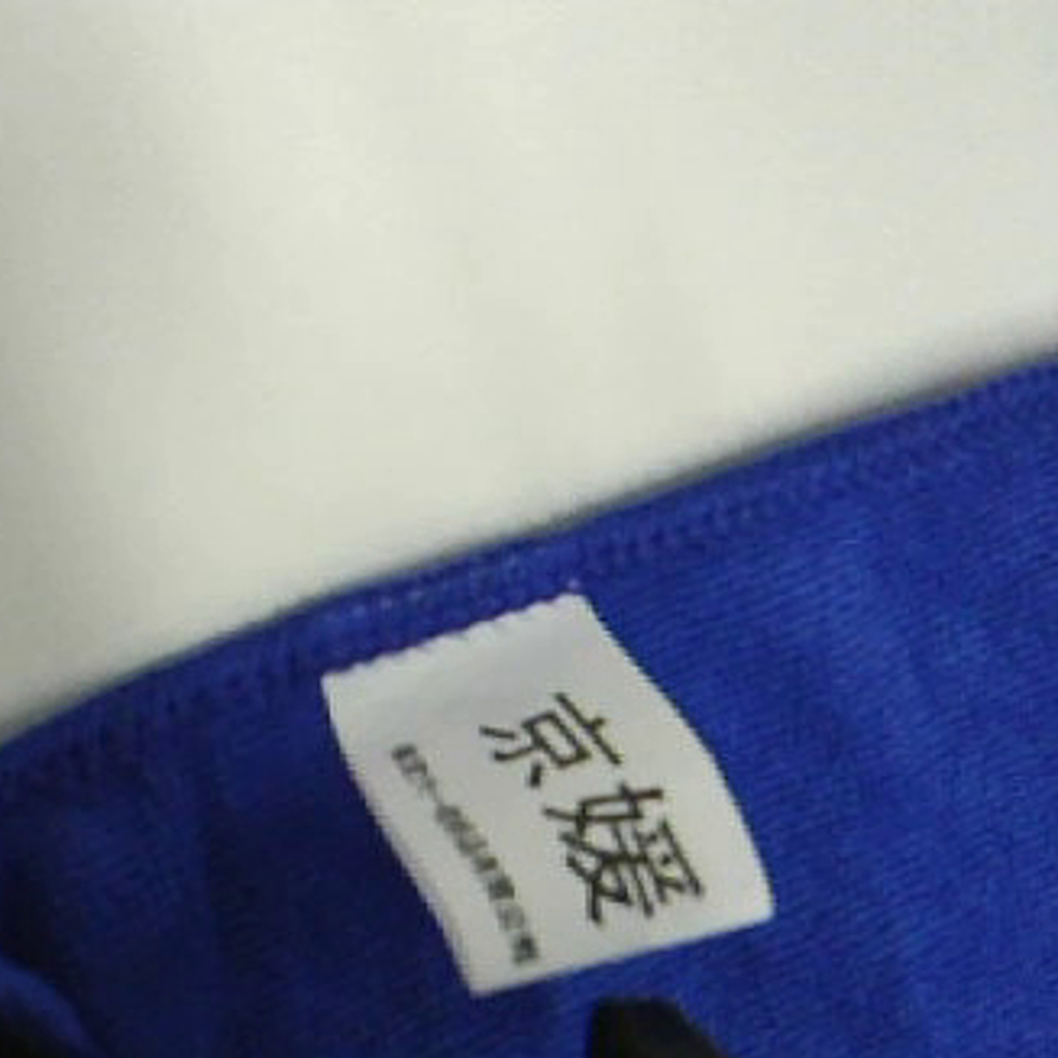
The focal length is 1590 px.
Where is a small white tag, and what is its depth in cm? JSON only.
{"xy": [554, 807], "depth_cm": 13.0}
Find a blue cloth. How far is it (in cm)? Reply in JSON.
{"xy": [1001, 648], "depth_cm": 15.4}
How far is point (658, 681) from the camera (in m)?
0.140
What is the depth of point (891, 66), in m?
0.155
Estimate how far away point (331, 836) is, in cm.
12.9
